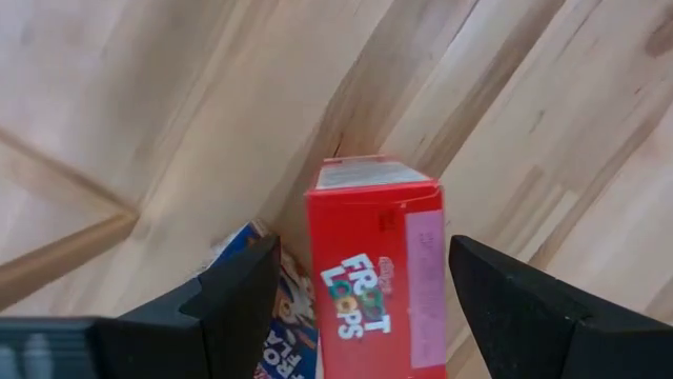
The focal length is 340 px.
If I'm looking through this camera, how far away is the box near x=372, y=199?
roughly 9.9 centimetres
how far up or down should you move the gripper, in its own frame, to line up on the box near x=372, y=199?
up: 2.0 centimetres
